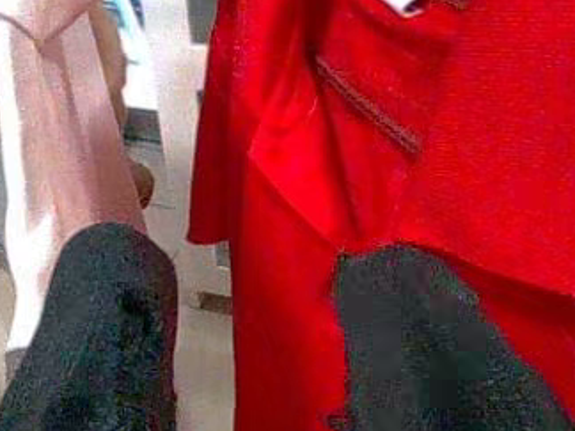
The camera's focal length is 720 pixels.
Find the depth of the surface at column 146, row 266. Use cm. 8.5
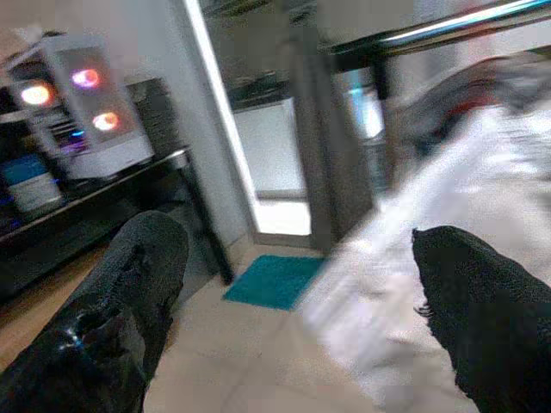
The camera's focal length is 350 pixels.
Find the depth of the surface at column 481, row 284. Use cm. 7.3
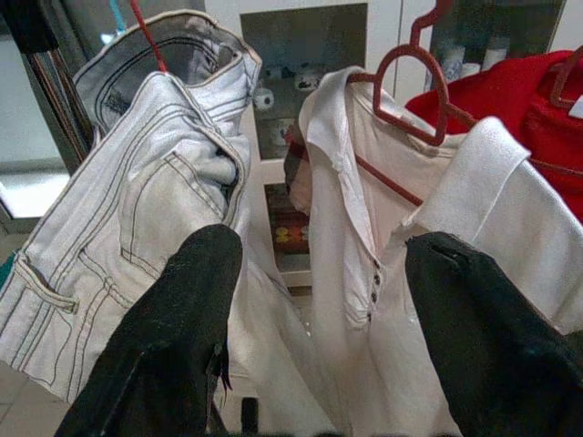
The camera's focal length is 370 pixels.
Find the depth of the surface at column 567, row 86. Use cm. 29.4
